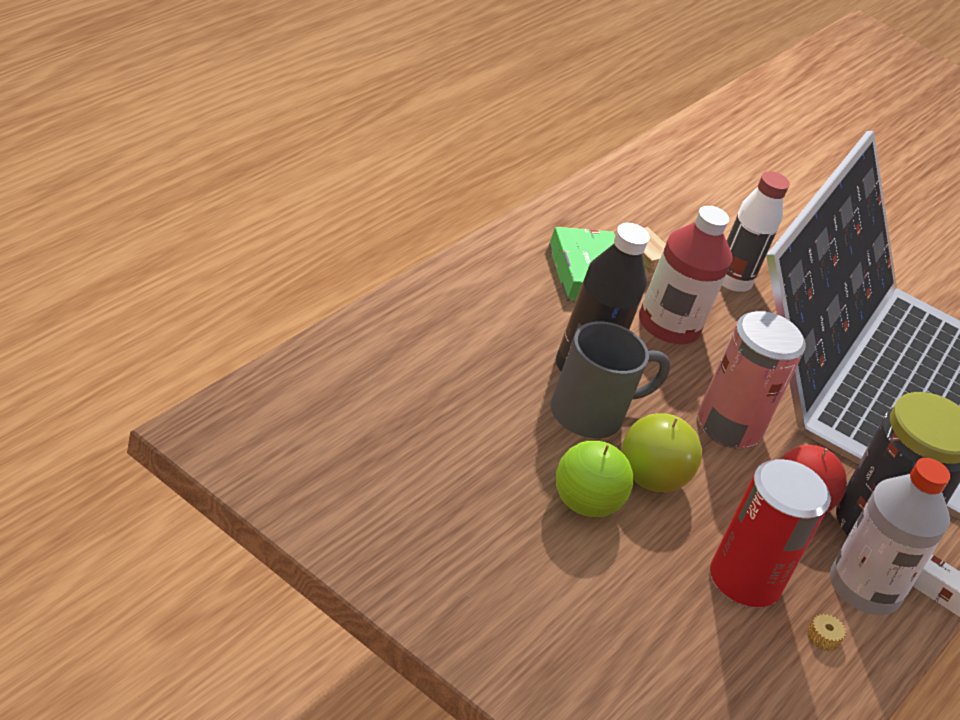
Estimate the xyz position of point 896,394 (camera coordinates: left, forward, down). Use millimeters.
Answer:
(-420, 1725, 35)

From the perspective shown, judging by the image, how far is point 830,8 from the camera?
3.822 metres

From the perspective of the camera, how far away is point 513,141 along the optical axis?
121.81 inches

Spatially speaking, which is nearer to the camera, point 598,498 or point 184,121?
point 598,498

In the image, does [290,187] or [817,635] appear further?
[290,187]

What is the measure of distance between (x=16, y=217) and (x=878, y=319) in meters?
1.380

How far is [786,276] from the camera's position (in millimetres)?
1601

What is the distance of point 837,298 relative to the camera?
171.7 centimetres

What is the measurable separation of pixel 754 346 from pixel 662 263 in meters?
0.178

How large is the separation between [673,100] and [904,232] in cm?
141.0

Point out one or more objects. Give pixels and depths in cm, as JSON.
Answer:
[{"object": "bottle", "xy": [755, 230], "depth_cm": 176.4}, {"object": "can", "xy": [750, 379], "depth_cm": 156.2}]

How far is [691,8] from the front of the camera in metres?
3.658

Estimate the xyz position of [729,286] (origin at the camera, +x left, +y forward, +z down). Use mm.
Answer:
(-264, 1813, -78)

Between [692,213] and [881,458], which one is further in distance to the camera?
[692,213]

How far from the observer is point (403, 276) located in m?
1.695

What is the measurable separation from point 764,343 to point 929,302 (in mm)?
418

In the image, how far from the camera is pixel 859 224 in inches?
69.53

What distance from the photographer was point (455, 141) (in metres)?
3.048
